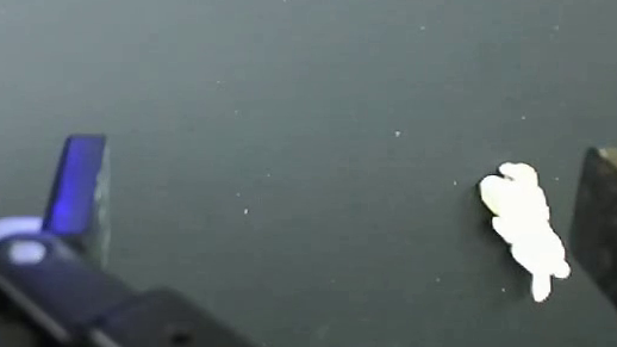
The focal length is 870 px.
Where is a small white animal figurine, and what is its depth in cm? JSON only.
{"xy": [513, 194], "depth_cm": 62.0}
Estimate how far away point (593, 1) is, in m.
0.64
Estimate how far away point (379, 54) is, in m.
0.60
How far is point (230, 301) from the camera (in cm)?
59.0
